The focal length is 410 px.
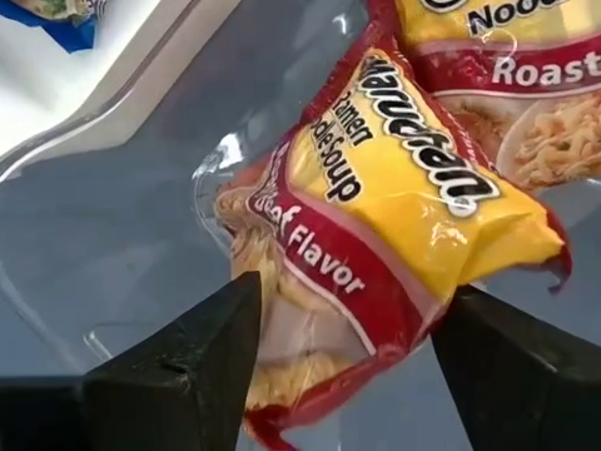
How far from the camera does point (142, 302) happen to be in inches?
9.43

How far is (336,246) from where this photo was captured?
9.6cm

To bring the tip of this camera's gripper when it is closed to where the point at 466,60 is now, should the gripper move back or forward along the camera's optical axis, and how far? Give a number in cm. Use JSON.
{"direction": "forward", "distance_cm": 4.0}

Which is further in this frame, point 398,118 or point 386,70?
point 386,70

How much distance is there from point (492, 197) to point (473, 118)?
0.075m

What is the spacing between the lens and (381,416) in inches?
8.72

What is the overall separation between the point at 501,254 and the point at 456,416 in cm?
16.1

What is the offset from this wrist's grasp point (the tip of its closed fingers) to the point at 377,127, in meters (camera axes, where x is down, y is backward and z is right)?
(-0.046, -0.006, 0.007)

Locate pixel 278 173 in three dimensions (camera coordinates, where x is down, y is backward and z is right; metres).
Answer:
(-0.016, -0.127, -0.007)

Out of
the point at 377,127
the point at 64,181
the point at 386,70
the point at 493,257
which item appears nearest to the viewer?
the point at 493,257

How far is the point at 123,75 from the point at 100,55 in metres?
0.060

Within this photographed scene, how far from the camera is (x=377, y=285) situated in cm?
9.1

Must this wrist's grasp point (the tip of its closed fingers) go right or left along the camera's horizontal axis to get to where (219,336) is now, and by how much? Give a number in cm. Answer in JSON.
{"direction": "left", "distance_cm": 2.9}

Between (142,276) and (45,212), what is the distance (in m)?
0.068

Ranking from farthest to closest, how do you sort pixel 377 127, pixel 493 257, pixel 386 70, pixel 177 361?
1. pixel 386 70
2. pixel 377 127
3. pixel 493 257
4. pixel 177 361

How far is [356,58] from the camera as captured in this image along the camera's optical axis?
0.153m

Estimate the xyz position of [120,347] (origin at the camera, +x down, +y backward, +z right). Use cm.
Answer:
(7.3, -24.8, -10.7)

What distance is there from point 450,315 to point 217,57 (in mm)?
174

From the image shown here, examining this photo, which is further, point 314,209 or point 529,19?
point 529,19

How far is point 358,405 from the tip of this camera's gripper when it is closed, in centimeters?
14.1

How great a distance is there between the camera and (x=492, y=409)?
0.242 feet

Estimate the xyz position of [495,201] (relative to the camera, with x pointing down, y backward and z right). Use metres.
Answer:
(-0.005, -0.089, 0.043)

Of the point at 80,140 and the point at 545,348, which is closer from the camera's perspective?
the point at 545,348

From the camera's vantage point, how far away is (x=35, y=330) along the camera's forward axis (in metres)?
0.257

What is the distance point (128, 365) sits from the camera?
0.203 ft

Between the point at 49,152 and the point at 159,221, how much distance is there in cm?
6.1

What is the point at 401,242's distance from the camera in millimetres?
90
